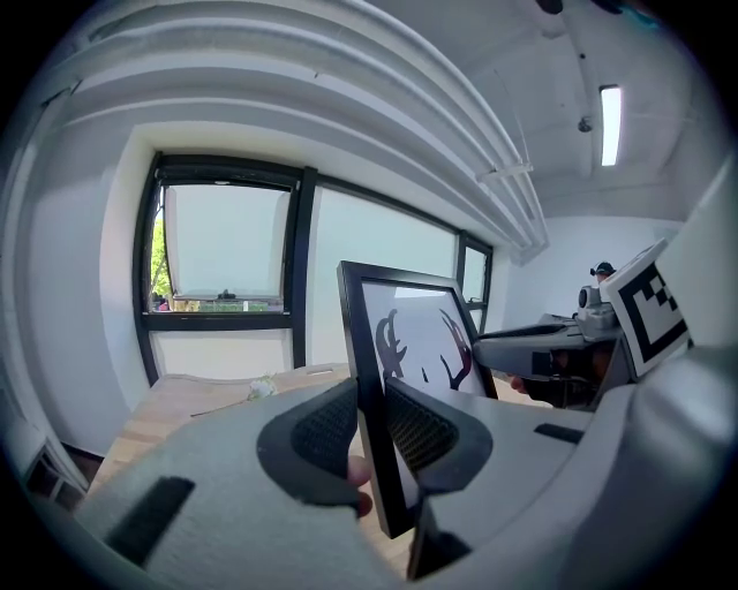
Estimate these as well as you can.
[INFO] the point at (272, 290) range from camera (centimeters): 110
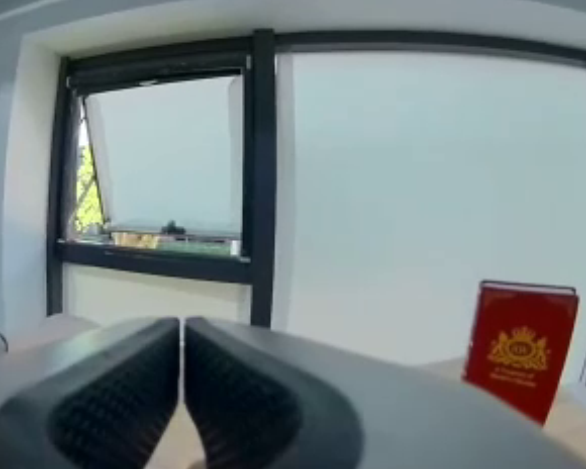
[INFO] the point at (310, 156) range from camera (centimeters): 117
